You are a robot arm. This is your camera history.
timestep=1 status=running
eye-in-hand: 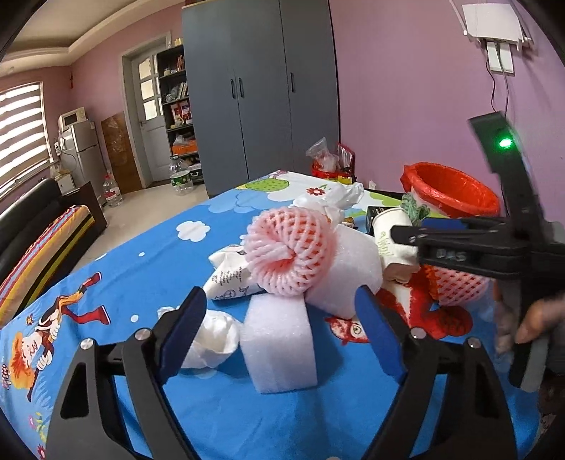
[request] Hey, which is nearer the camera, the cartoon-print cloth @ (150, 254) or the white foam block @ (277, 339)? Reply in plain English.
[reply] The closer one is the white foam block.
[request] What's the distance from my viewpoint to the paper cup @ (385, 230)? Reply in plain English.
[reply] About 25.0 centimetres from the camera.
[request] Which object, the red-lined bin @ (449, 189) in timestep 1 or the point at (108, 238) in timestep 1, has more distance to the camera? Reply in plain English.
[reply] The point at (108, 238) in timestep 1 lies farther out.
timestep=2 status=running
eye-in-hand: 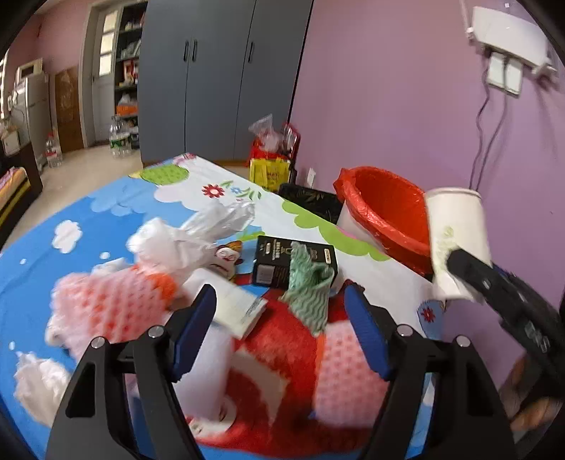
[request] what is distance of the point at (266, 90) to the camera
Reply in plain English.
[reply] 140.3 centimetres.
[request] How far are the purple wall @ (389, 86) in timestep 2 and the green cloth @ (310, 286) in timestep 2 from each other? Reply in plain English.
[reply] My estimate is 70.1 centimetres.
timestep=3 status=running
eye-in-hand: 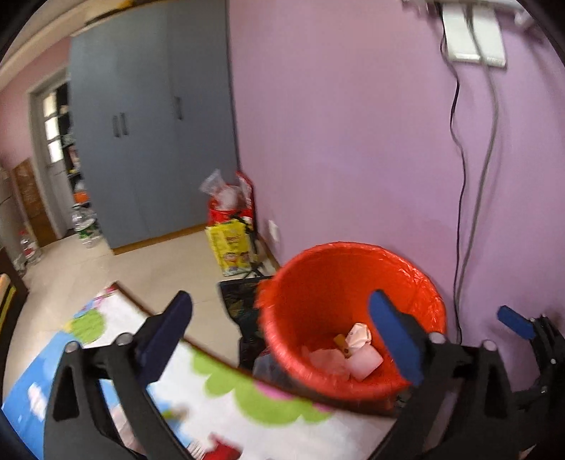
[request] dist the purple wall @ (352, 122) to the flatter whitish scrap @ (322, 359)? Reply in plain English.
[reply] ~46.7 centimetres
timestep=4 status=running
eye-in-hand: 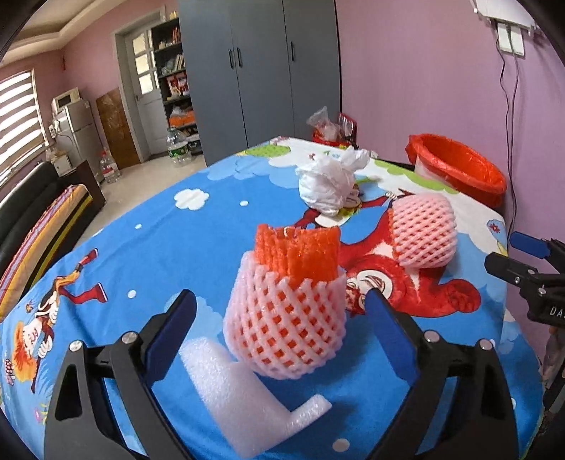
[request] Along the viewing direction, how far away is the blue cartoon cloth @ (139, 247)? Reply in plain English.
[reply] 27.6 centimetres, roughly.
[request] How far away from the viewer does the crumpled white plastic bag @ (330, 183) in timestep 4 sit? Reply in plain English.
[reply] Estimated at 26.4 centimetres.
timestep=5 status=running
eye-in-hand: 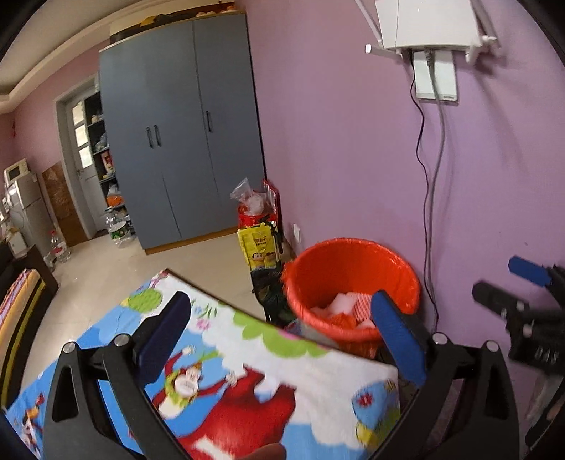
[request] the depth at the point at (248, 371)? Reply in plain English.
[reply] Estimated at 29.0 centimetres.
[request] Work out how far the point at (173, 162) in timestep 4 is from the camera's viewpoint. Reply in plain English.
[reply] The camera is 214.6 centimetres from the point at (173, 162) in timestep 4.
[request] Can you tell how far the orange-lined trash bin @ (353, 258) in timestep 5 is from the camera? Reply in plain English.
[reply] Approximately 51.4 centimetres.
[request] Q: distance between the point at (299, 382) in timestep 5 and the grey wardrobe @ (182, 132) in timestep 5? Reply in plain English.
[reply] ~165.6 centimetres
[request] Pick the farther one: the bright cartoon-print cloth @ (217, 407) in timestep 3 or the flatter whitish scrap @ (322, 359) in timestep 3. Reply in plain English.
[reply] The flatter whitish scrap lies farther out.
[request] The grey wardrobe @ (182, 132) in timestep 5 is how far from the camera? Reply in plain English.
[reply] 139.3 centimetres or so.
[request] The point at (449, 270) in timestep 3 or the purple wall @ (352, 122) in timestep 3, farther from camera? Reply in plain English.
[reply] The more distant is the purple wall @ (352, 122) in timestep 3.
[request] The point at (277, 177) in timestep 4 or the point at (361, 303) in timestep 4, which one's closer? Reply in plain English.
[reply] The point at (361, 303) in timestep 4 is the nearer one.
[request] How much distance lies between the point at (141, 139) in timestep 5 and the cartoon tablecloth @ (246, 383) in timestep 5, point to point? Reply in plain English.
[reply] roughly 170.1 centimetres
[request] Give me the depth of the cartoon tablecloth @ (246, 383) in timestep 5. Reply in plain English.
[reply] That's 27.1 centimetres.
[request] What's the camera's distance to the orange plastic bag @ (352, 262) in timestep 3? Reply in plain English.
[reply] The camera is 37.6 centimetres from the orange plastic bag @ (352, 262) in timestep 3.
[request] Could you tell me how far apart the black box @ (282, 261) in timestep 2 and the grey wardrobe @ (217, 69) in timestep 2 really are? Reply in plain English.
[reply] It's about 160.5 centimetres.
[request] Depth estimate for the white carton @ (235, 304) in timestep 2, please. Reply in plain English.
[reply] Roughly 17.9 centimetres.
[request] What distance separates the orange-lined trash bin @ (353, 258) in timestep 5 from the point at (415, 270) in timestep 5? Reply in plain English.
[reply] I get 15.9 centimetres.
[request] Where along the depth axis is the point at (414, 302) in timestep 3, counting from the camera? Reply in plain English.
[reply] I'd estimate 29.9 centimetres.
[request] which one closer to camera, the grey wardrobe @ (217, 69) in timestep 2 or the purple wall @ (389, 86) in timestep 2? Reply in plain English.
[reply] The purple wall is the nearer one.
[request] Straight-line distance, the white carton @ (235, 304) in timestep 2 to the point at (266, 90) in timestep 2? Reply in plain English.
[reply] About 165.2 centimetres, straight-line.
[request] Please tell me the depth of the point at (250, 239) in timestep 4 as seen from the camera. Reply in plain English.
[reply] 27.0 centimetres from the camera.
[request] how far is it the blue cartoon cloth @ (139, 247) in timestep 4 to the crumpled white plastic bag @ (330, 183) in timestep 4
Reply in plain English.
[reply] My estimate is 28.5 centimetres.
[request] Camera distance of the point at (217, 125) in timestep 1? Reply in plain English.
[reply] Maybe 159.4 centimetres.
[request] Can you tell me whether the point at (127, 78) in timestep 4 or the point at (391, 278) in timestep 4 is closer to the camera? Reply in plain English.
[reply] Going with the point at (391, 278) in timestep 4.
